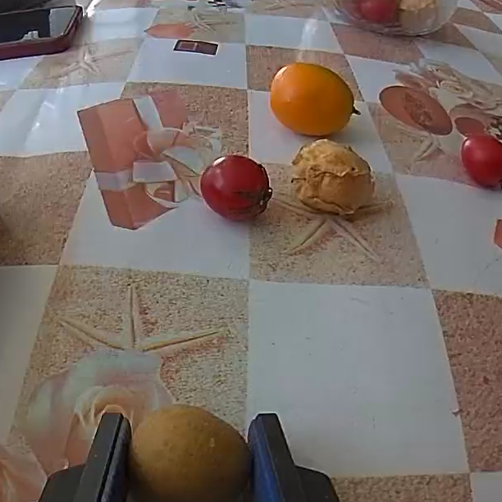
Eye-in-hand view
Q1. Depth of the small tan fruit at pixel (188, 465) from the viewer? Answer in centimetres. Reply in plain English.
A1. The small tan fruit at pixel (188, 465) is at a depth of 10.3 centimetres.

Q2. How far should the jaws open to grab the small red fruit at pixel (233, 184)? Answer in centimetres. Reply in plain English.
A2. A gripper closing on the small red fruit at pixel (233, 184) needs an opening of about 2.4 centimetres.

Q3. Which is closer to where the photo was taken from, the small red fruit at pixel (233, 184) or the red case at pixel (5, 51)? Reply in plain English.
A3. Of the small red fruit at pixel (233, 184) and the red case at pixel (5, 51), the shallower in depth is the small red fruit.

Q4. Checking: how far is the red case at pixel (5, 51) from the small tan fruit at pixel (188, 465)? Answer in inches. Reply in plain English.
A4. From the red case at pixel (5, 51) to the small tan fruit at pixel (188, 465) it is 11.2 inches.

